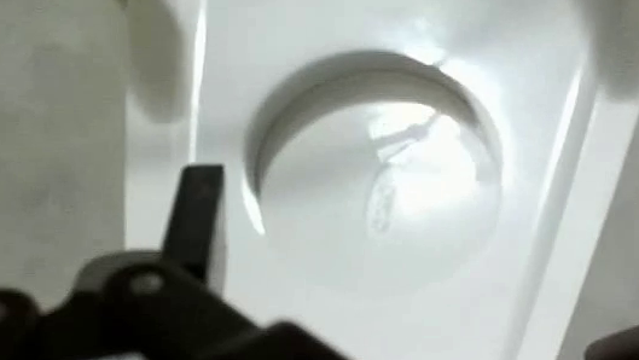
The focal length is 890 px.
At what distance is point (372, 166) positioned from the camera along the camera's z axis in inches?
7.27

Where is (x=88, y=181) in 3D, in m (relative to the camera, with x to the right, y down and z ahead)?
(-0.099, 0.000, 0.380)

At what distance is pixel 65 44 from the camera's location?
34.3 cm

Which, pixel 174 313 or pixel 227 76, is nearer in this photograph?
pixel 174 313

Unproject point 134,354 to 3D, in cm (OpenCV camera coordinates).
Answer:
(-2.3, 2.1, 11.0)

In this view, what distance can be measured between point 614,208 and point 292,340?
33.7cm

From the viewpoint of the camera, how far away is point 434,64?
0.602 feet

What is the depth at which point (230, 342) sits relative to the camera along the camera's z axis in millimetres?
99

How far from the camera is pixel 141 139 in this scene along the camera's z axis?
7.38 inches

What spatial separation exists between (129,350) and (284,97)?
3.33 inches

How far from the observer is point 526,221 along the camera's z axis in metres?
0.209

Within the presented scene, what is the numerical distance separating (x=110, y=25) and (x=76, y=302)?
237mm

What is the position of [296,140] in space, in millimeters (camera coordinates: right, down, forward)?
(-5, -8, 181)

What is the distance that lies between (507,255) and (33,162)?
0.757ft

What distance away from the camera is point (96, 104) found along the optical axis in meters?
0.359

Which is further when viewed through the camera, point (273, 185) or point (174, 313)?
point (273, 185)

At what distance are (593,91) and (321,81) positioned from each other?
59 millimetres

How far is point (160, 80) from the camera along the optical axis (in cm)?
18.0

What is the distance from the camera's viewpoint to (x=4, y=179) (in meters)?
0.377

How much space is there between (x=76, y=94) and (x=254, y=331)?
0.905ft
